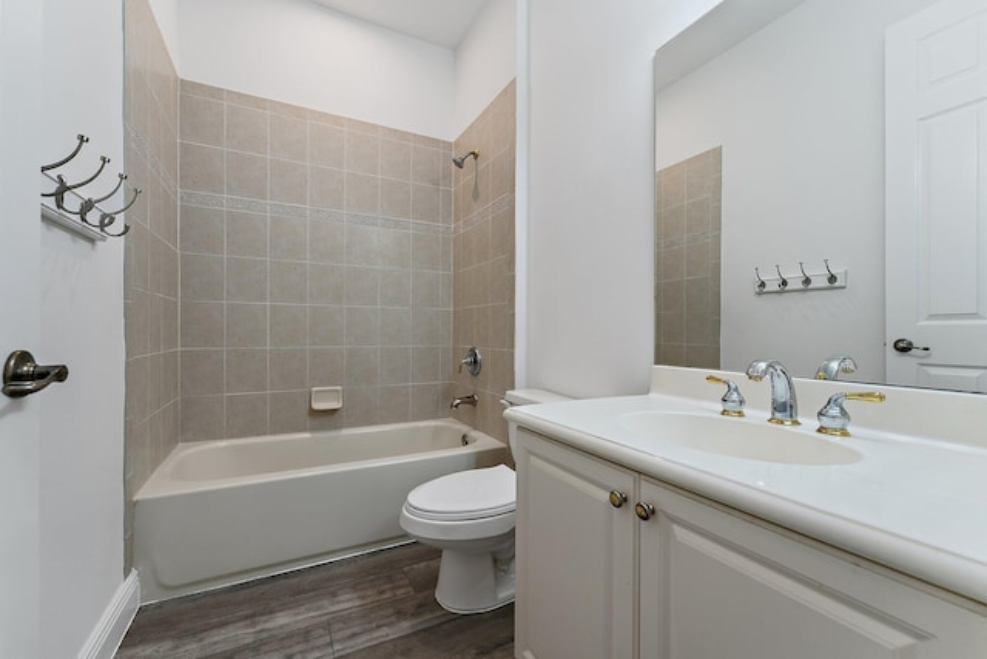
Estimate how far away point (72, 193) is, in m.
1.077
